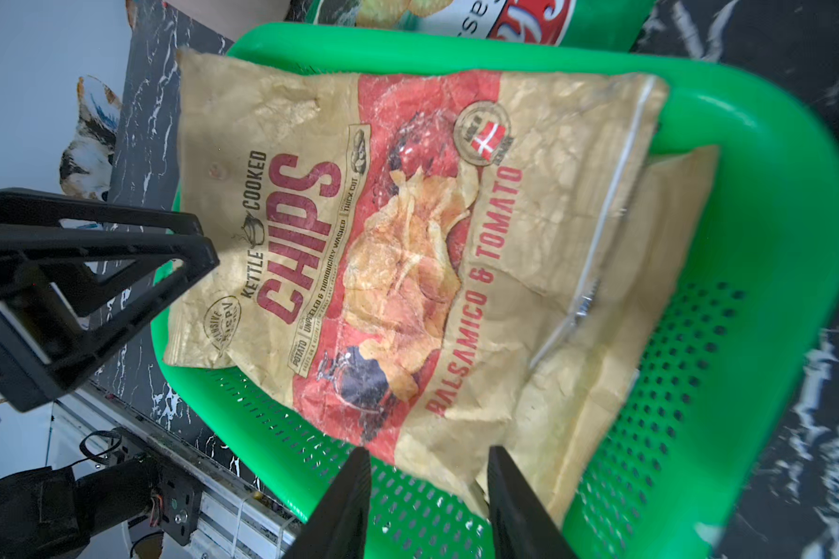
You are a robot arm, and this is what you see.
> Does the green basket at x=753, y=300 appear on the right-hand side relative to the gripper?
Yes
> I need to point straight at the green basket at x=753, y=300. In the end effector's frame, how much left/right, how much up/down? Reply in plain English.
The alignment correction needed for the green basket at x=753, y=300 in the gripper's own frame is 12 cm to the right and 3 cm up.
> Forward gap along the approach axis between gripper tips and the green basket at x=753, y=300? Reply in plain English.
Measured along the approach axis, the fingertips are short of the green basket at x=753, y=300 by 4 cm.
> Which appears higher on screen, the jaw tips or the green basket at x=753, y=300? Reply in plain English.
The green basket at x=753, y=300 is higher in the camera image.
